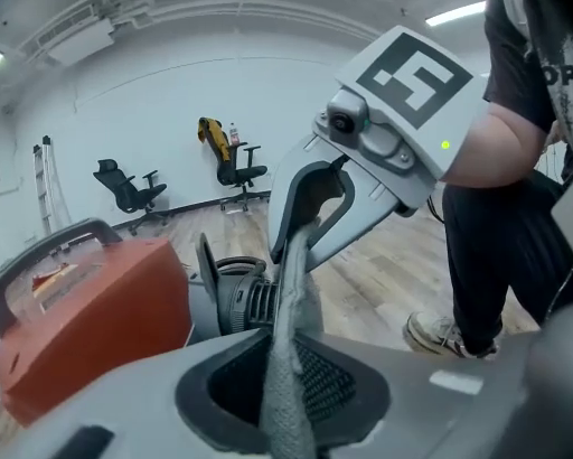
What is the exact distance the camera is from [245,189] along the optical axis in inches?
90.38

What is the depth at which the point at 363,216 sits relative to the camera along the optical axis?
4.85 inches

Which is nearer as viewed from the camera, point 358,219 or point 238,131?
point 358,219

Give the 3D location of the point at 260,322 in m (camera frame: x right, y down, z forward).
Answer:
(-0.018, 0.067, 0.108)

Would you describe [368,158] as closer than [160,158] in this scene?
Yes

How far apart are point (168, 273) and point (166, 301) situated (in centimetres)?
2.1

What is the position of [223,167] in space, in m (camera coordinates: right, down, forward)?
(-0.762, -0.779, 1.947)

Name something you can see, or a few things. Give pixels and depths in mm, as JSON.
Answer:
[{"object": "dust bag", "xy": [294, 282], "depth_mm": 123}]

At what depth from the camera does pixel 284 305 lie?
0.112m

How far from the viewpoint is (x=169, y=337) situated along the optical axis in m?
0.081

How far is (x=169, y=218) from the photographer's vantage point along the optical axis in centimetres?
211.1

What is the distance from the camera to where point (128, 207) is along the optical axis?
1.675 meters

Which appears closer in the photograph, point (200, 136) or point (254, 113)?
point (200, 136)

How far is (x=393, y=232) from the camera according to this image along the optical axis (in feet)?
3.727

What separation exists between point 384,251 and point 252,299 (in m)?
1.012

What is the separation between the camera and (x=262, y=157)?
2488 millimetres

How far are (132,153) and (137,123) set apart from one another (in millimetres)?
448

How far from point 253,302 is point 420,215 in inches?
73.20
